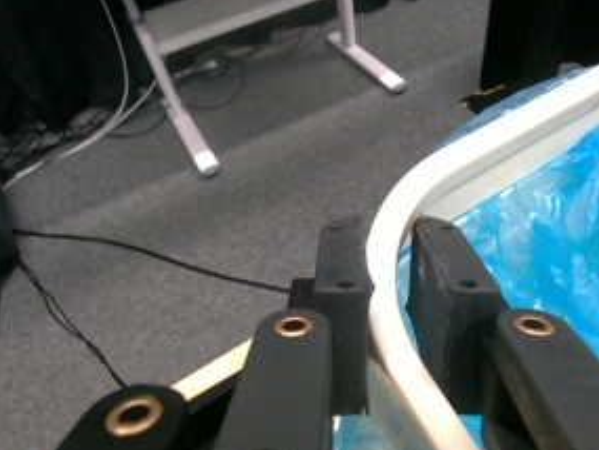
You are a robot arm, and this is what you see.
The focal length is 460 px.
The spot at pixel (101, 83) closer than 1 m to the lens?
No
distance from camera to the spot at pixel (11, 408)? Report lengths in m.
Close to 1.133 m.
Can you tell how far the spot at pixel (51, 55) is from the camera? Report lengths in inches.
Roughly 65.9 in.
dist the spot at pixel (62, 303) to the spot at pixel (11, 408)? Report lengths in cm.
Approximately 28.1 cm.
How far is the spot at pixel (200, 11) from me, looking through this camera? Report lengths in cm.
It's roughly 158.6 cm from the lens.
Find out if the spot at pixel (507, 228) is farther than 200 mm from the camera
No
